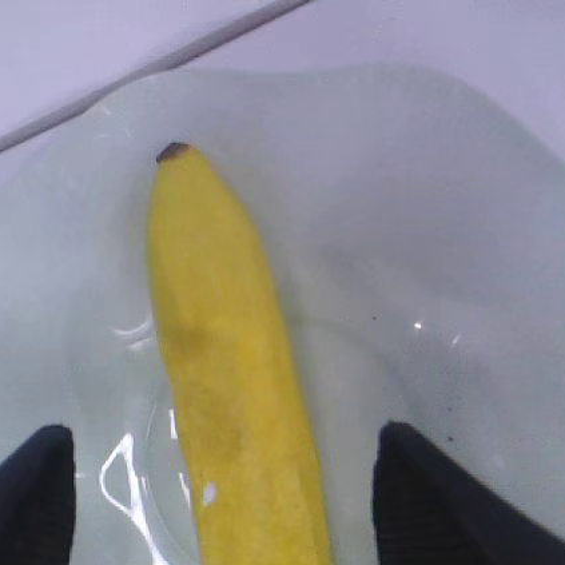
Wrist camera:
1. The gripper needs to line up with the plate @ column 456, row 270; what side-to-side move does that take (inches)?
2.7 in right.
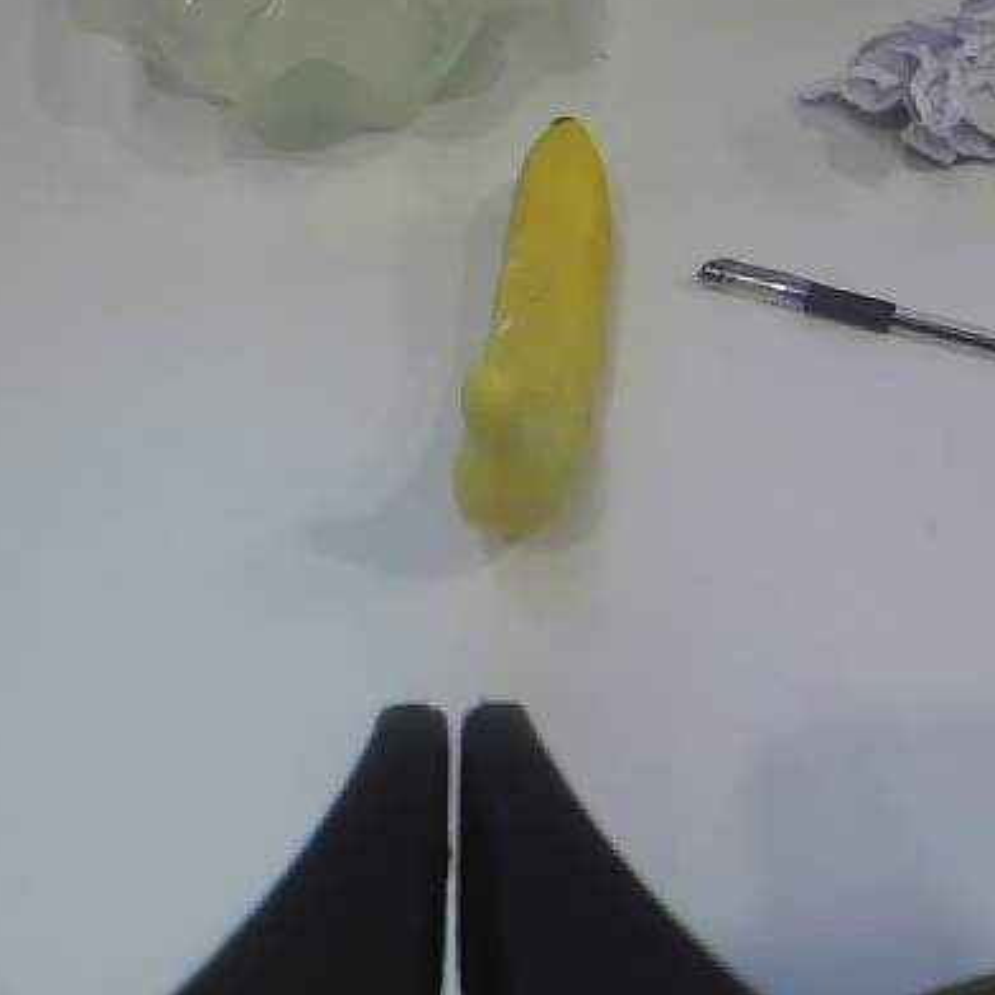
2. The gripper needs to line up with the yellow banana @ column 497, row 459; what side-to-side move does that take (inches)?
0.6 in right.
